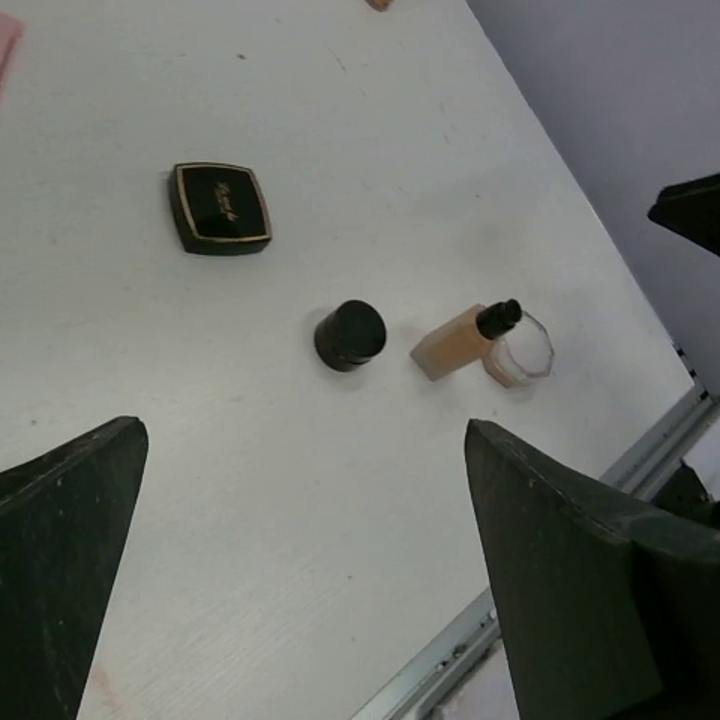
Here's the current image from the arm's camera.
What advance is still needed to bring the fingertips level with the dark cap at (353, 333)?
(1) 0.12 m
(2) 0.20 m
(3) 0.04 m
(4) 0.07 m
2
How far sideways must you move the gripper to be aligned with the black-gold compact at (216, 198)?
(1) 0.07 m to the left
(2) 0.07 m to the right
1
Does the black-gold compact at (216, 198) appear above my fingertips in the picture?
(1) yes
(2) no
1
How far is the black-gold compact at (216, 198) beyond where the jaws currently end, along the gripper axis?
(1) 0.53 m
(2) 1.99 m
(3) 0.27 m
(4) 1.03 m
3
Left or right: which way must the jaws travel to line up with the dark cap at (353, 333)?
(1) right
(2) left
1
